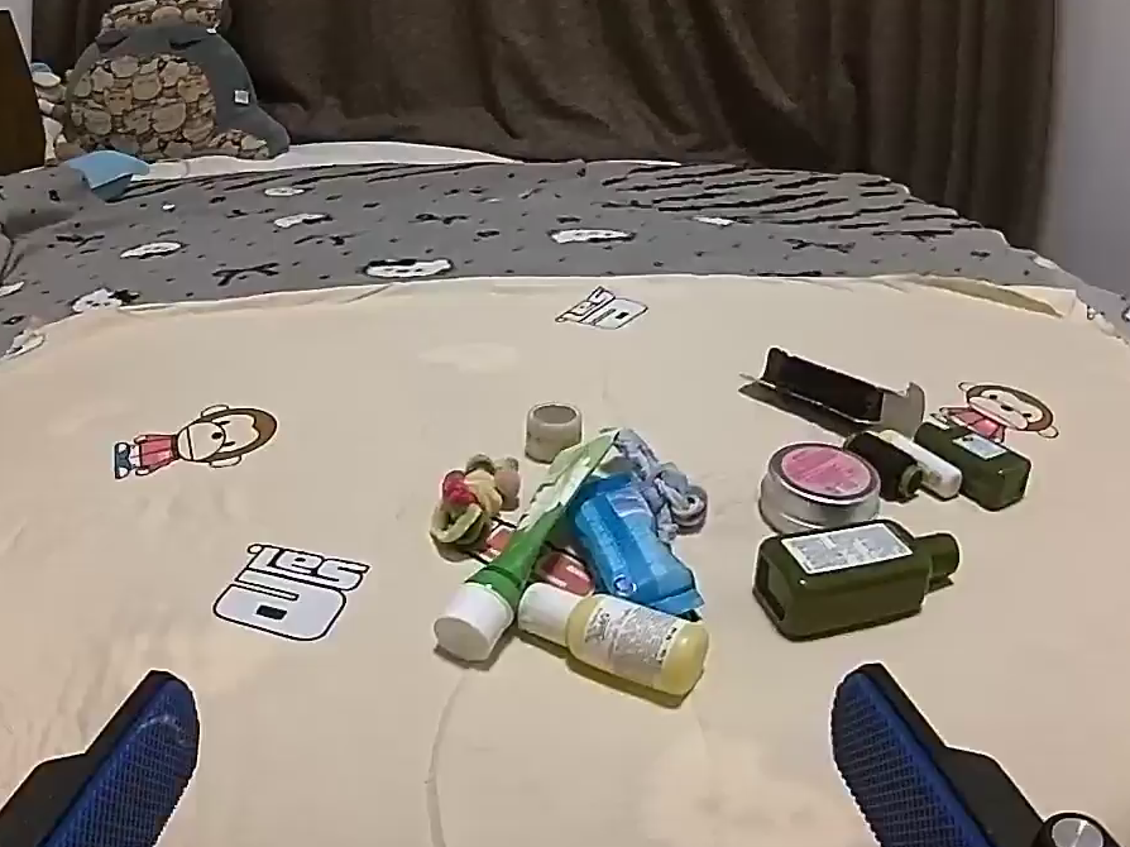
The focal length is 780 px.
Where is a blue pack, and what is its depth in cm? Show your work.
Pixel: (628, 535)
Endpoints: (593, 575), (665, 537)
Size in the image = sqrt((665 - 593)^2 + (575 - 537)^2) = 81 px
Actual size: about 3.9 cm
Depth = focal length * actual size / size in the image = 780 * 3.9 / 81 = 37.6 cm
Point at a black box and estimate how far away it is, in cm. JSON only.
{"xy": [837, 389], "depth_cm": 50.4}
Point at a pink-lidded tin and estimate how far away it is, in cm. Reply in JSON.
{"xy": [818, 484], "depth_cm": 39.8}
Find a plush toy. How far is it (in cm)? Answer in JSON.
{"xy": [167, 86], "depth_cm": 149.0}
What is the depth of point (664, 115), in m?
1.60
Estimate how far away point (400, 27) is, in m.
1.55
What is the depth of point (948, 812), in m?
0.07
